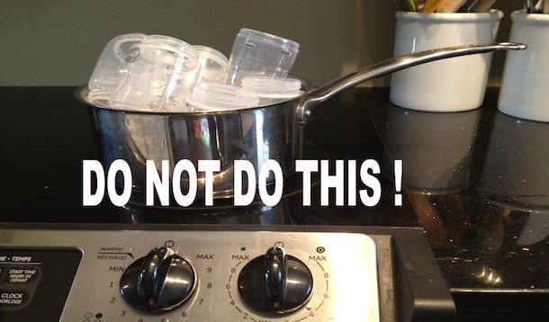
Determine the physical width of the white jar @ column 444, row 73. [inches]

6in

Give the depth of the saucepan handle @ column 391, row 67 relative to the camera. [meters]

0.65m

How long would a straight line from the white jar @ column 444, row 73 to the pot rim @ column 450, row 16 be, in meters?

0.07m

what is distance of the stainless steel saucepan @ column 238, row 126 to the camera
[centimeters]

59cm

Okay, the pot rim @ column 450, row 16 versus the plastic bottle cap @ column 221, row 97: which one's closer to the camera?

the plastic bottle cap

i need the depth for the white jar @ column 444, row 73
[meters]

0.87m

